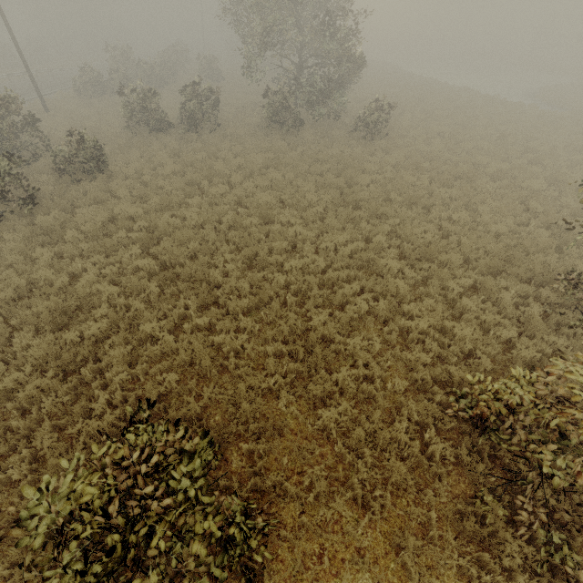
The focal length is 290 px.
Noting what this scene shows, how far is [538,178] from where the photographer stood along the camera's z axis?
1413cm

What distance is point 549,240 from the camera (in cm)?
972

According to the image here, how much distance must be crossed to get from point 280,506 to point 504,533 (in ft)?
11.0

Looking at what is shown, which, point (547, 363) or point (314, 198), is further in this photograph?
point (314, 198)

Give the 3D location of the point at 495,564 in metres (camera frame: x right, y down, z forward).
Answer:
(3.06, 4.10, 4.38)

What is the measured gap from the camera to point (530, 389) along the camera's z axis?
4520 mm

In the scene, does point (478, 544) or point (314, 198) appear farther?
point (314, 198)

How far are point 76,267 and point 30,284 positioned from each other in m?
1.26

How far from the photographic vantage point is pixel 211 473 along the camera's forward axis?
5320 millimetres

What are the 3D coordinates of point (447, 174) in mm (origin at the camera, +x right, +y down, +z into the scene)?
(7486, -5609, 13969)

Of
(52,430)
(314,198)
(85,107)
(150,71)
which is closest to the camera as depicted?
(52,430)

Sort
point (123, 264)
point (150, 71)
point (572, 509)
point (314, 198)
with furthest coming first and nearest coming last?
1. point (150, 71)
2. point (314, 198)
3. point (123, 264)
4. point (572, 509)

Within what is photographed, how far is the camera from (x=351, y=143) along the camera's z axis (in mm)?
18109

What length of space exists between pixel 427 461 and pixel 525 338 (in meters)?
4.18

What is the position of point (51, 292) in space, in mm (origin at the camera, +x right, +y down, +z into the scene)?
(-6578, 37, 7988)

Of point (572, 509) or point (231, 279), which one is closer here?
point (572, 509)

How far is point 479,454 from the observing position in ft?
18.0

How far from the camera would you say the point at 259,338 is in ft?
24.7

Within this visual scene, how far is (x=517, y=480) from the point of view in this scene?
4.89 meters

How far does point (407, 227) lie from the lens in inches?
404

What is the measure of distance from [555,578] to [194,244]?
419 inches
